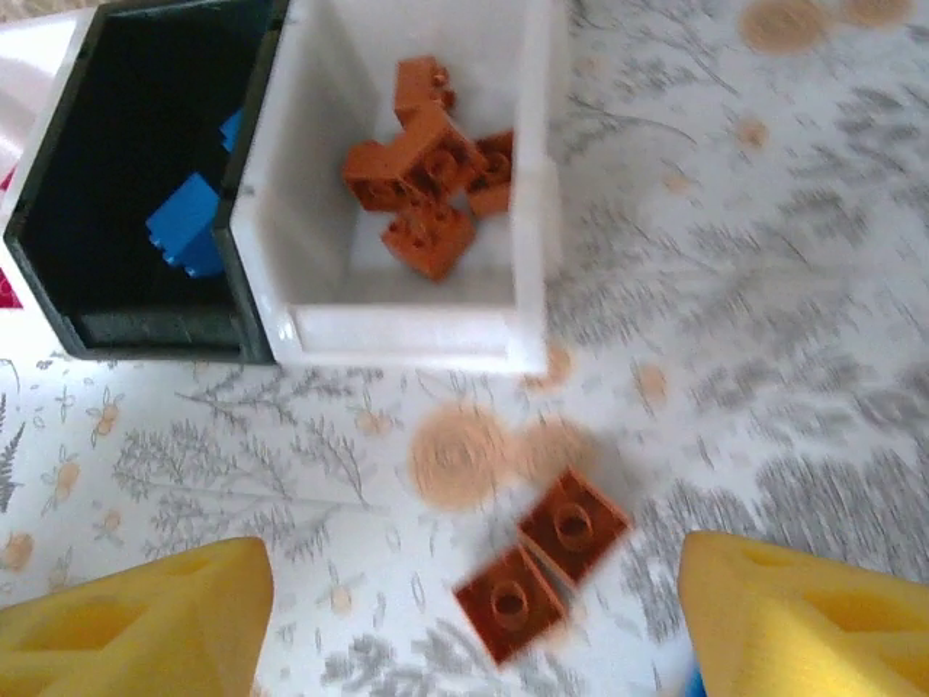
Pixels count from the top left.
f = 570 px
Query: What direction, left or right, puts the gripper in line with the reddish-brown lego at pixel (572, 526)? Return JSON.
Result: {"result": "right"}
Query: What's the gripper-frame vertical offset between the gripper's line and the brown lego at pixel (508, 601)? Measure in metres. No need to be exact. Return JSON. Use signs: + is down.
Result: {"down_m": 0.10}
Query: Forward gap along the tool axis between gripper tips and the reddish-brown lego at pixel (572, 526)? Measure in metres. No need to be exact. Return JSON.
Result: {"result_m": 0.09}
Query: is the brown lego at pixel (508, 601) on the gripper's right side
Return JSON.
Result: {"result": true}
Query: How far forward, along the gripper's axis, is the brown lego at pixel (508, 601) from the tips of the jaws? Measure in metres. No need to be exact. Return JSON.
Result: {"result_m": 0.08}
